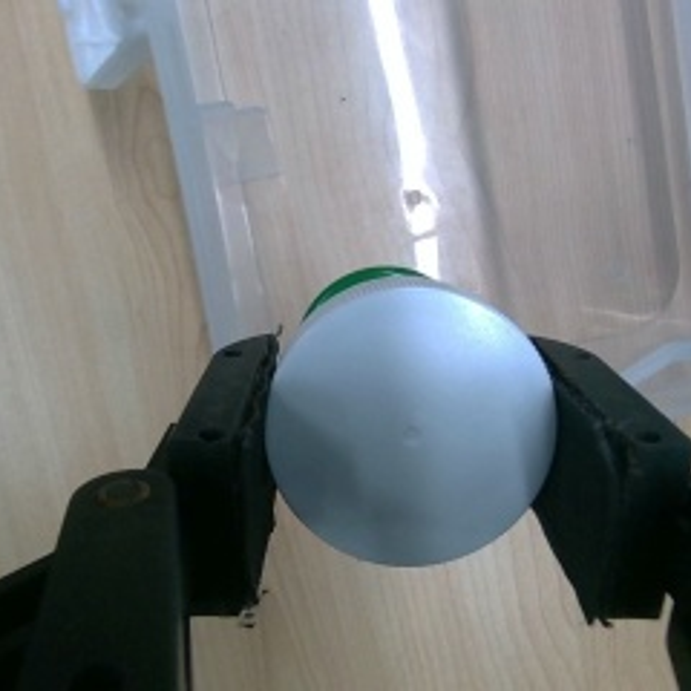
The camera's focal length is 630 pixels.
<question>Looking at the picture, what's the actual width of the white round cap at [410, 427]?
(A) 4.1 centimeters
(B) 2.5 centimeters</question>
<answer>A</answer>
